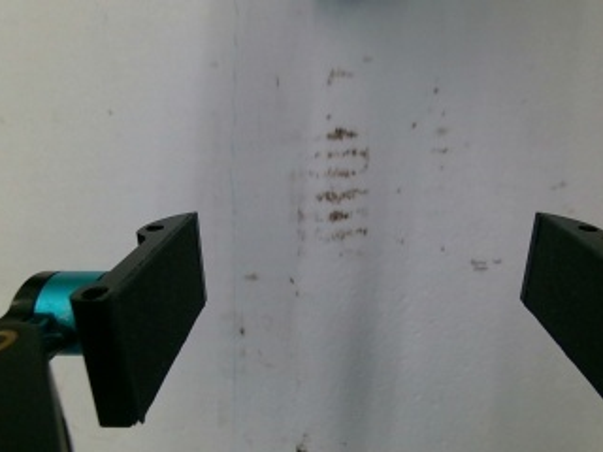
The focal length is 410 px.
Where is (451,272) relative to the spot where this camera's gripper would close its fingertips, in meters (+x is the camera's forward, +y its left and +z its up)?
(0.103, -0.064, -0.017)

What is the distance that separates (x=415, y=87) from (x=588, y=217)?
0.114 m

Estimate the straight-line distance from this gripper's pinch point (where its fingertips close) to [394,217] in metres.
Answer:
0.114

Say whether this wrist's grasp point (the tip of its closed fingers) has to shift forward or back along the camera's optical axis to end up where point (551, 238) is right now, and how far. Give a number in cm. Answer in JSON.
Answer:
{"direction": "back", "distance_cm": 2.1}

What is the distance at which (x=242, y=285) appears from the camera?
237 mm

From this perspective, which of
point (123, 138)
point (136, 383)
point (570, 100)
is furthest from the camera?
point (123, 138)

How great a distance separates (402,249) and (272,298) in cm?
7.8

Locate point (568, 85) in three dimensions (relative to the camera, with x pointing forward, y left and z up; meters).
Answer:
(0.204, -0.140, 0.074)

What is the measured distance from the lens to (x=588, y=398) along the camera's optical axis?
203 mm

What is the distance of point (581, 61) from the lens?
20.3cm

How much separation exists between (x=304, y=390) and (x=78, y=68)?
23.3 centimetres

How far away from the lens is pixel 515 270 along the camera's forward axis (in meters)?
0.210

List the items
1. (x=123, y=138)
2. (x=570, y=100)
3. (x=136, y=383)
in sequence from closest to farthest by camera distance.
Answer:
(x=136, y=383) < (x=570, y=100) < (x=123, y=138)

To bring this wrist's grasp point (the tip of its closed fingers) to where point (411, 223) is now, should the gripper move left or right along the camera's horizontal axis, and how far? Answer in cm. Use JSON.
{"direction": "right", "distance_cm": 4.3}

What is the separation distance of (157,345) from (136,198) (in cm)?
18.4

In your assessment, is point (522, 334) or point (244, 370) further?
point (244, 370)

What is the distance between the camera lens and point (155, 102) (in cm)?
24.6

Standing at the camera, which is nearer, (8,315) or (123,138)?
(8,315)

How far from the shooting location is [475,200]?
21.3 centimetres

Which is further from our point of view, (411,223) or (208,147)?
(208,147)

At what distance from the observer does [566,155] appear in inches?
8.06

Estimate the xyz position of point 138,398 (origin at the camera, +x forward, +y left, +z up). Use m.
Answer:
(0.075, 0.029, -0.031)

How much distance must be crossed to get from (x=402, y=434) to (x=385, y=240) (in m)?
0.107

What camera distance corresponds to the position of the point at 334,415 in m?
0.228

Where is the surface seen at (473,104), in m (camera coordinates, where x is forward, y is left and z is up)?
(0.213, -0.093, 0.065)

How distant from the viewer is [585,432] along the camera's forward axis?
0.204 metres
